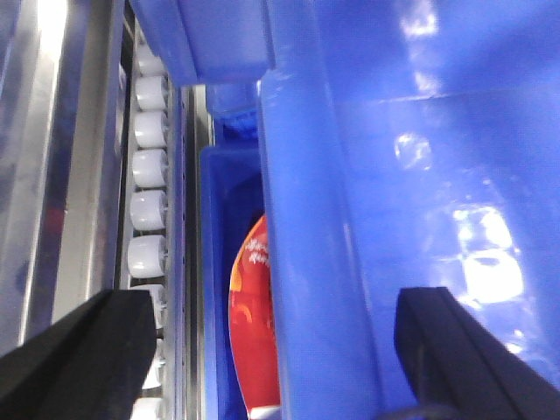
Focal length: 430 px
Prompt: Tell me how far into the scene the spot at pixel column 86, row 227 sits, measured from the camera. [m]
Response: 0.298 m.

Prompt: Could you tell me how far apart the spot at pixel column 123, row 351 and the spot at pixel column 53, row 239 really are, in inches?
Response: 8.9 in.

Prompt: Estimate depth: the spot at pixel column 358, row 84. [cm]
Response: 29.9 cm.

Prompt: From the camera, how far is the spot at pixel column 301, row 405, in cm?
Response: 11.6 cm.

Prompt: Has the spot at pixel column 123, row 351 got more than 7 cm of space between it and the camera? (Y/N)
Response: Y.

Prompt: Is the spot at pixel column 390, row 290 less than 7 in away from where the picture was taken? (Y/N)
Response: N.

